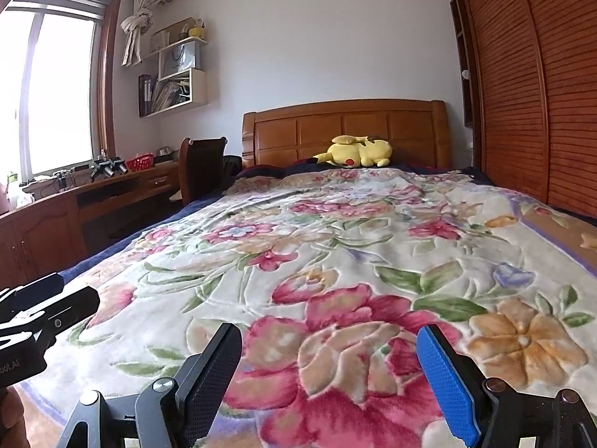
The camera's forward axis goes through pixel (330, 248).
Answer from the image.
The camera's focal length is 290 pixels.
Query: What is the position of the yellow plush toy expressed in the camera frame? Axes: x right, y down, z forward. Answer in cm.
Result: (8.4, -63.2, 172.3)
